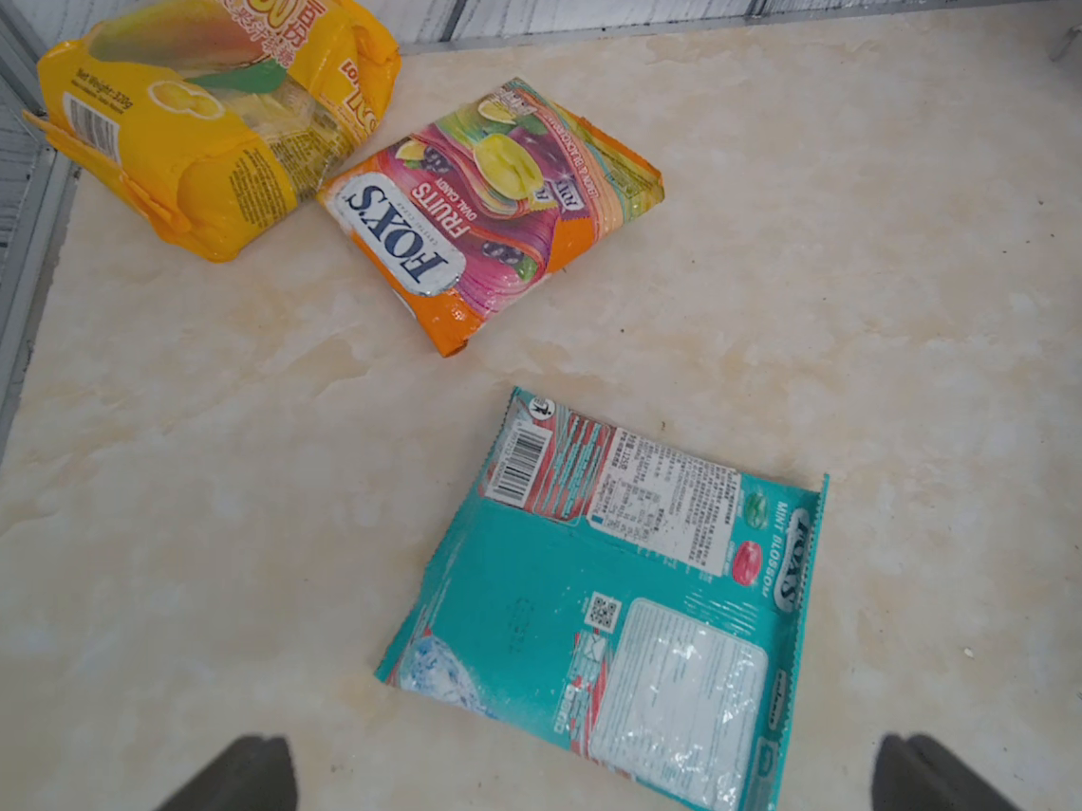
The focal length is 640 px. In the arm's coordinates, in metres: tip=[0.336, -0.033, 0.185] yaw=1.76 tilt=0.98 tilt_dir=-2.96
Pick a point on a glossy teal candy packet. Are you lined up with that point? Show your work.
Glossy teal candy packet: pixel (609, 609)
Where the gripper would land if lowered vertically: (558, 768)
Error right in the picture ≈ 0.020 m
Error up in the picture ≈ 0.053 m
Picture right, in the arm's axes = (cos(yaw), sin(yaw)) = (cos(1.76), sin(1.76)) = (-0.188, 0.982)
Picture up, in the arm's axes = (-sin(yaw), cos(yaw)) = (-0.982, -0.188)
Move = error right · picture right + error up · picture up = 0.020 · (-0.188, 0.982) + 0.053 · (-0.982, -0.188) = (-0.056, 0.010) m
Goal = tip + move = (0.336, -0.033) + (-0.056, 0.010) = (0.280, -0.023) m
Distance to move = √((-0.056)² + 0.010²) = 0.057 m
Lined up (within 0.02 m)? 0.057 ≥ 0.02, so no
